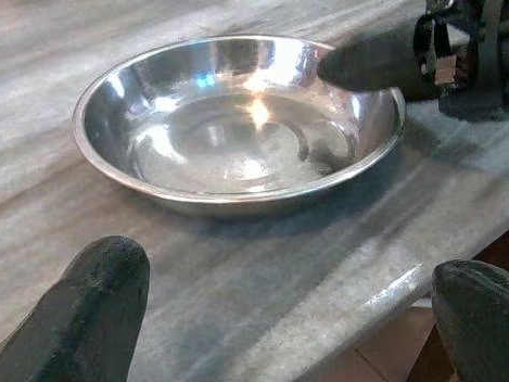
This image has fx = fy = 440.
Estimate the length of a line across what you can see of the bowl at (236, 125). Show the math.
True size ~ 14.5 cm
Endpoints: (74, 136), (405, 114)
Size in pixels = sqrt((405 - 74)**2 + (136 - 114)**2) = 332 px
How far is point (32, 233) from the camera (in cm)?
18.0
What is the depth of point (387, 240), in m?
0.18
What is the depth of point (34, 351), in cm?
6.1
